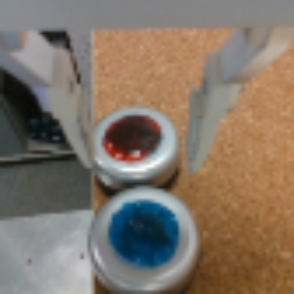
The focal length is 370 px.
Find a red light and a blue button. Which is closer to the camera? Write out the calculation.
Red light: at (131, 138), depth ≈ 26.7 cm
Blue button: at (145, 232), depth ≈ 21.8 cm
Depths: 21.8 < 26.7
Closer: blue button
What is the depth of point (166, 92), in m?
0.349
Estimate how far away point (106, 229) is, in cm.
22.9
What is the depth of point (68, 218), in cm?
75.9
